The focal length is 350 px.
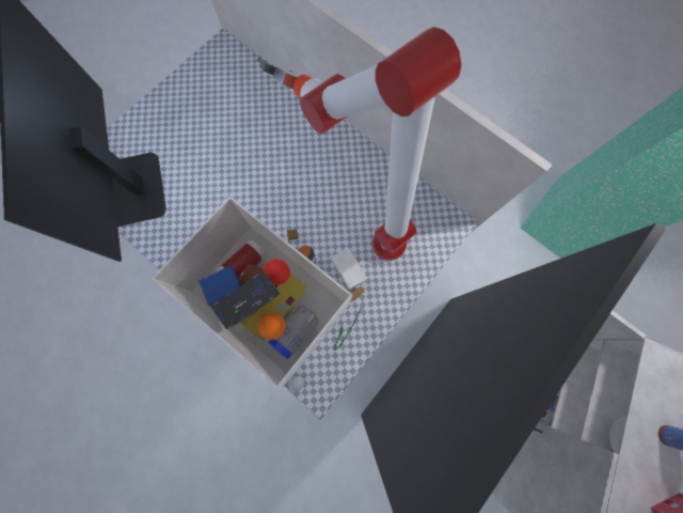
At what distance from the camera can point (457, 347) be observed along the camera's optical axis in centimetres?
120.4

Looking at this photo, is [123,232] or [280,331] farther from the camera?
[123,232]

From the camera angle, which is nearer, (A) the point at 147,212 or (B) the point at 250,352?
(B) the point at 250,352

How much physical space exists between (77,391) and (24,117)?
1614mm

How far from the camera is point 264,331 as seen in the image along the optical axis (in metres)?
0.863

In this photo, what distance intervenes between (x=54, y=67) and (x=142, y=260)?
50.40 inches

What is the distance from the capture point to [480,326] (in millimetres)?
1152

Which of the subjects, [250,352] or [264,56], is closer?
[250,352]

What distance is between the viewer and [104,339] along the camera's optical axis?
6.055ft

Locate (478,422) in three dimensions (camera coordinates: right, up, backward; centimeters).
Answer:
(28.0, -33.9, -72.6)

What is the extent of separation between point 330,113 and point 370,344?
62.6 cm

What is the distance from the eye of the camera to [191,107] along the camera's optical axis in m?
1.162

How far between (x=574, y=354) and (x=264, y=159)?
37.45 inches

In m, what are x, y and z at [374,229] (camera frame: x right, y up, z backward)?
(0.099, 0.082, -1.074)

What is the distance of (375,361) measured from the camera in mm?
1839

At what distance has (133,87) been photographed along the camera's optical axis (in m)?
2.197

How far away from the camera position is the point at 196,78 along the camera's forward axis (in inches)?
46.75
